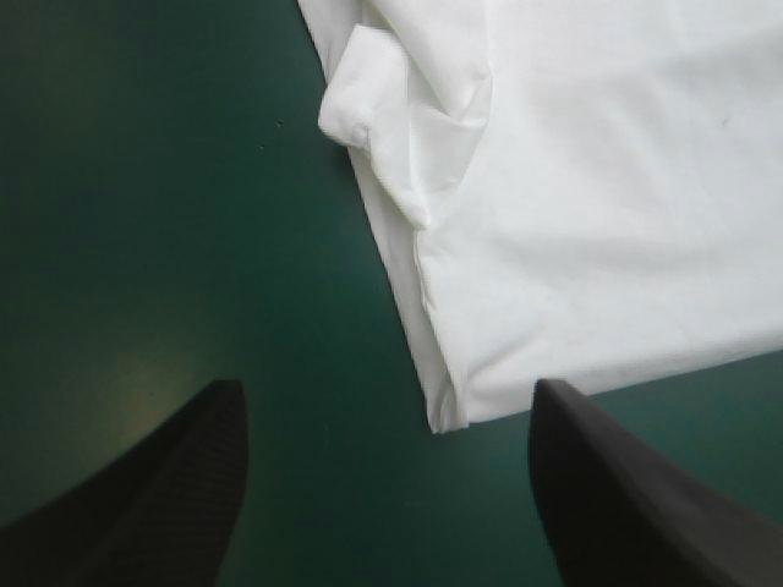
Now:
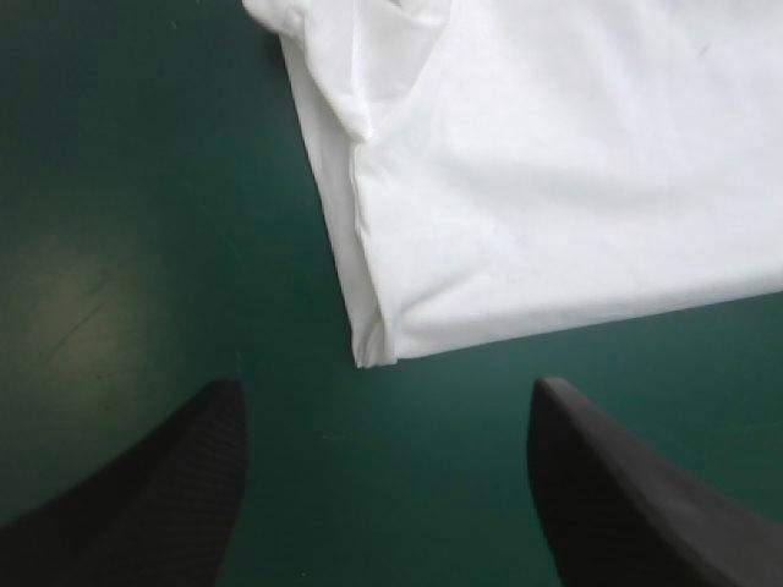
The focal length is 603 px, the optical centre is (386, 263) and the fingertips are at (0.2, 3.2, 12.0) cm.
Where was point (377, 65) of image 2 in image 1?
[431, 163]
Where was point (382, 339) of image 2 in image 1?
[453, 403]
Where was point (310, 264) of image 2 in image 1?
[383, 341]
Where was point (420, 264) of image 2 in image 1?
[482, 332]
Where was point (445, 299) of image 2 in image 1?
[509, 363]
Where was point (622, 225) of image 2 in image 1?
[667, 286]
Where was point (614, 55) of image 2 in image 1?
[641, 135]
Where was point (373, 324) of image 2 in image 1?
[444, 390]
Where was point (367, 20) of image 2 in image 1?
[420, 127]
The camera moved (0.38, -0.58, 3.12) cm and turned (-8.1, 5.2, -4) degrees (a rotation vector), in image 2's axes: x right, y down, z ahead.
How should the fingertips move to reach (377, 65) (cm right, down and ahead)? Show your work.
Same point in image 1: (431, 163)
Lens distortion: small
With the camera's turn undone = (431, 163) rotated by (8.1, -5.2, 4) degrees = (387, 75)
Disparity in x = 387 - 377 = 10 px
Pixels from centre = 387 - 386 = 1 px
Depth = (focal length * move right - pixels from centre * move ahead) / disparity = (603 * 0.38 - 1 * 3.12) / 10 = (229.14 - 3.12) / 10 = 226.02 / 10 = 22.6 cm
Right of the camera = (x - centre x) * depth / focal length = (377 - 386) * 22.6 / 603 = -0.3 cm
Down from the camera = (y - centre y) * depth / focal length = (65 - 263) * 22.6 / 603 = -7.4 cm
From the fingertips = (right, down, depth) - fingertips = (-0.3, -7.4, 22.6) - (0.2, 3.2, 12.0) = (-0.5, -10.6, 10.6) cm
Between the fingers? no
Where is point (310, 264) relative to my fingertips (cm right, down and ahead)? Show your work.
Same point in image 1: (383, 341)
Lens distortion: small
With the camera's turn undone = (383, 341) rotated by (8.1, -5.2, 4) degrees = (326, 253)
Disparity in x = 326 - 310 = 16 px
Pixels from centre = 326 - 386 = -60 px
Depth = (focal length * move right - pixels from centre * move ahead) / disparity = (603 * 0.38 - (-60) * 3.12) / 16 = (229.14 - (-187.2)) / 16 = 416.34 / 16 = 26.0 cm
Right of the camera = (x - centre x) * depth / focal length = (310 - 386) * 26.0 / 603 = -3.3 cm
Down from the camera = (y - centre y) * depth / focal length = (264 - 263) * 26.0 / 603 = 0.0 cm
From the fingertips = (right, down, depth) - fingertips = (-3.3, 0.0, 26.0) - (0.2, 3.2, 12.0) = (-3.5, -3.2, 14.0) cm
Between the fingers? no
